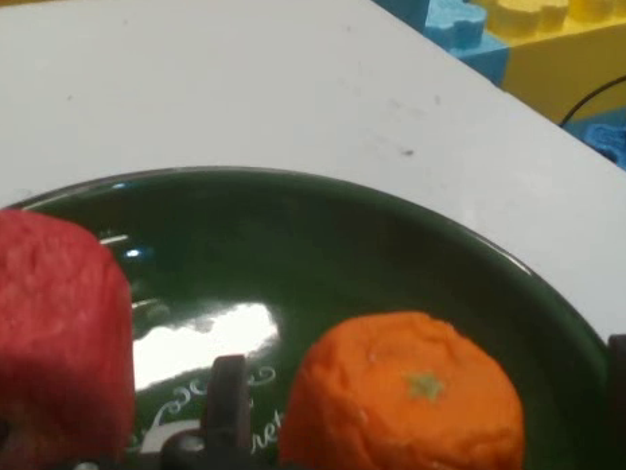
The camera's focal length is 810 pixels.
what is distance of pixel column 562, row 81 to the camera
Tell me briefly.

1208 mm, roughly.

What depth does the camera see the fruit @ column 405, row 404 at? Tell me briefly.

Roughly 194 mm from the viewpoint.

Which is further off, pixel column 415, row 55 or pixel column 154, row 323? Tell me briefly.

I think pixel column 415, row 55.

How far are pixel column 415, row 55 and the fruit @ column 405, row 404 from each other? Tell me briefly.

The distance is about 316 mm.

Pixel column 357, row 70 — depth? Tell me briefly.

Looks like 453 mm.

How far away does pixel column 432, row 204 sit from the point where this was shot? Tell me briefly.

Pixel column 432, row 204 sits about 355 mm away.

Quick one: depth of pixel column 543, row 147? Tell me briefly.

Close to 401 mm.

